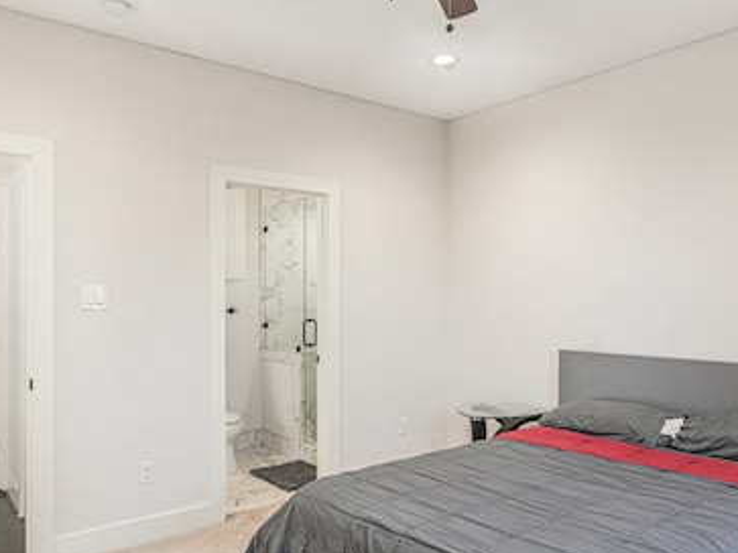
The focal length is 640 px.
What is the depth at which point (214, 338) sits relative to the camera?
3.85 m

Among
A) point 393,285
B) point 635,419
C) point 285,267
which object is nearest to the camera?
point 635,419

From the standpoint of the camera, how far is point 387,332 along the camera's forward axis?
4610 mm

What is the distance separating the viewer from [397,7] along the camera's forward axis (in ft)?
10.3

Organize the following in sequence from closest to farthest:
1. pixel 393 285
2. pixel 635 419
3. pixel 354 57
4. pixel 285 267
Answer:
1. pixel 635 419
2. pixel 354 57
3. pixel 393 285
4. pixel 285 267

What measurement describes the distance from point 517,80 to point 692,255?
1545 millimetres

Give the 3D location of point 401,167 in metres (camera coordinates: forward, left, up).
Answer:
(4.75, -0.25, 0.79)

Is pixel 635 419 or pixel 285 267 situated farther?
pixel 285 267

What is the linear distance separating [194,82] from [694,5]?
105 inches

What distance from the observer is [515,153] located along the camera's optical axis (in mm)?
4443

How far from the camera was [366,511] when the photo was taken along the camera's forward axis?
2.24 m

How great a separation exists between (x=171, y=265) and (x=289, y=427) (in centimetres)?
219

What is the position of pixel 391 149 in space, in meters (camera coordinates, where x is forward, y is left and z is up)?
(4.70, -0.18, 0.91)

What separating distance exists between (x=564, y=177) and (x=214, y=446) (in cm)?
274

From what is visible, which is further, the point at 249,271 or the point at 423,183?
the point at 249,271

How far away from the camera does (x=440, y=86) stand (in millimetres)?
4222

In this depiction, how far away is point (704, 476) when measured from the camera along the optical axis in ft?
8.21

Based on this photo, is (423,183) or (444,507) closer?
(444,507)

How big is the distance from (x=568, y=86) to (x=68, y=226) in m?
3.03

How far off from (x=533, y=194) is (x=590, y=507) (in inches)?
100

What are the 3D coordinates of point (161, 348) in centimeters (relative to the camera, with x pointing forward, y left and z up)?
(368, 114, -41)

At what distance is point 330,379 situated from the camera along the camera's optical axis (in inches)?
169

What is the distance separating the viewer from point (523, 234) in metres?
4.36
